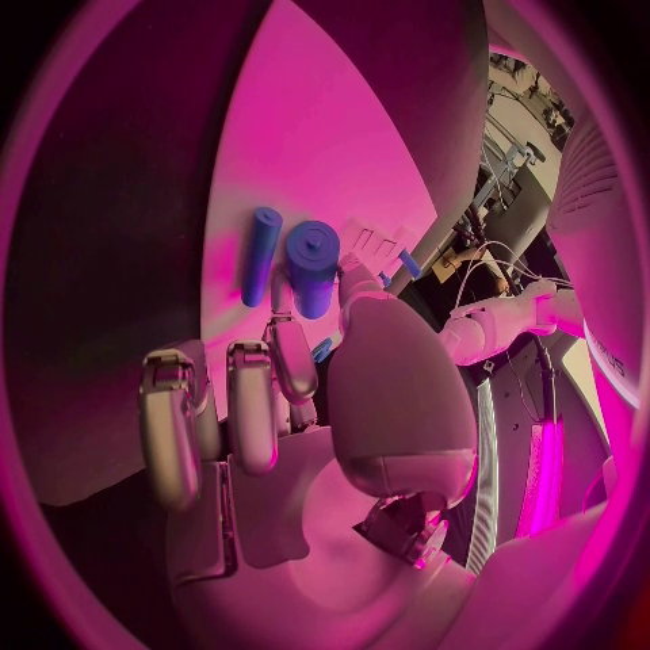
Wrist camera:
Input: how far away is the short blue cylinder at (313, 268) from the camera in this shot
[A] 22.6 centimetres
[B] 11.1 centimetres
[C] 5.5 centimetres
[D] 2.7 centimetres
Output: [B] 11.1 centimetres
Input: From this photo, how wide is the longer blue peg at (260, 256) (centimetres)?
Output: 1.4 centimetres
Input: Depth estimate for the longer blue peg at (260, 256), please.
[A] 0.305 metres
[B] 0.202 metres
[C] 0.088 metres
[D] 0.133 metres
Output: [C] 0.088 metres
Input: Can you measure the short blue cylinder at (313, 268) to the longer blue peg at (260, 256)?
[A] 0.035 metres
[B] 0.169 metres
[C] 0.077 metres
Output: [A] 0.035 metres
